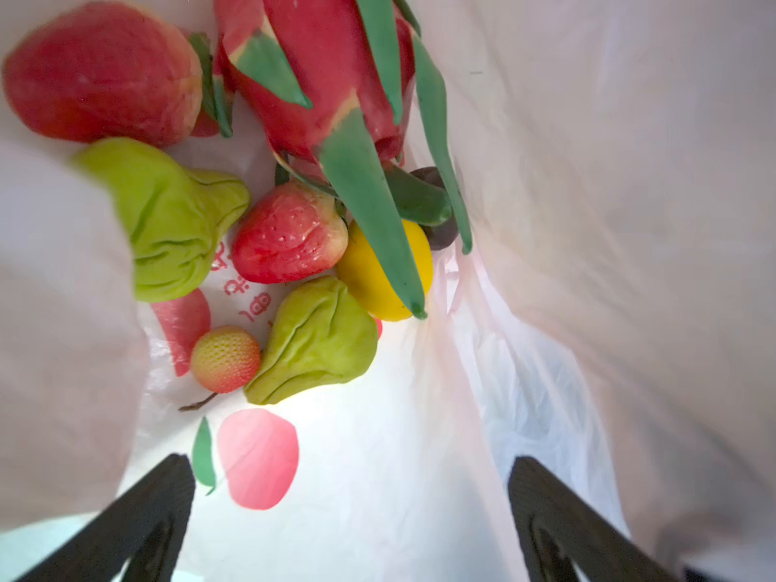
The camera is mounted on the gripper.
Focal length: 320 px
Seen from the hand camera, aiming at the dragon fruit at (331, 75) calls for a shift up.
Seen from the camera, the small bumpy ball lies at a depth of 181 millimeters.
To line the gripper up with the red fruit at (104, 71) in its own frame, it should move 92 millimeters to the left and 102 millimeters up.
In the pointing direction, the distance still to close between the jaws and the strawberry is 125 millimeters.
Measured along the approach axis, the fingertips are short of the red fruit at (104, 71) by 84 millimeters.
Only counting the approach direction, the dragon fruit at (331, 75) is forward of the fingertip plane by 103 millimeters.
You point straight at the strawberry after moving 35 millimeters to the left and 29 millimeters up.
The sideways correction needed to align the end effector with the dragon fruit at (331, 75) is 7 millimeters to the left.
